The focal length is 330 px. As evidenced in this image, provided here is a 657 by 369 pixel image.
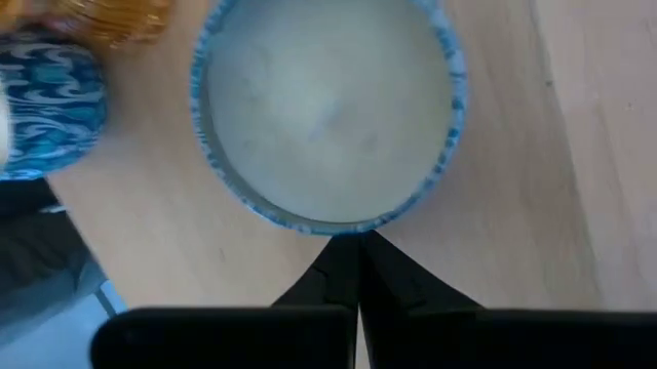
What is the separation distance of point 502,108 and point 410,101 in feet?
0.10

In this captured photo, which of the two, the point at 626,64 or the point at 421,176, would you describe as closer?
the point at 421,176

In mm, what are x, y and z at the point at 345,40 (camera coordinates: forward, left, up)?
(82, -5, 35)

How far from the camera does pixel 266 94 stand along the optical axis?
9.1cm

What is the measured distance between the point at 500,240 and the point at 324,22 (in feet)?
0.27

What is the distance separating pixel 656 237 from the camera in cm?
22.1

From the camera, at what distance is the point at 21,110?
0.09 m

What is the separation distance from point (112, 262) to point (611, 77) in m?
0.29

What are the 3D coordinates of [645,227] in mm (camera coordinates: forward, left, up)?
(221, -213, -29)

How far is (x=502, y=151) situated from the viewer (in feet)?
0.31

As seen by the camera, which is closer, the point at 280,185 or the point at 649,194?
the point at 280,185

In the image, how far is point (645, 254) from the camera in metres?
0.23

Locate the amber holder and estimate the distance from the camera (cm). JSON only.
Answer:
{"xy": [113, 15], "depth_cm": 9.4}

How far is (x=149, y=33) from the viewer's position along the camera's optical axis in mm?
105

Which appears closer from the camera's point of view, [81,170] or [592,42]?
[81,170]

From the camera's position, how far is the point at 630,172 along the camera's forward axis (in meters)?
0.21

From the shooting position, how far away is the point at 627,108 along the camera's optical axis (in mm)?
202

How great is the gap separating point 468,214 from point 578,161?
0.558 ft
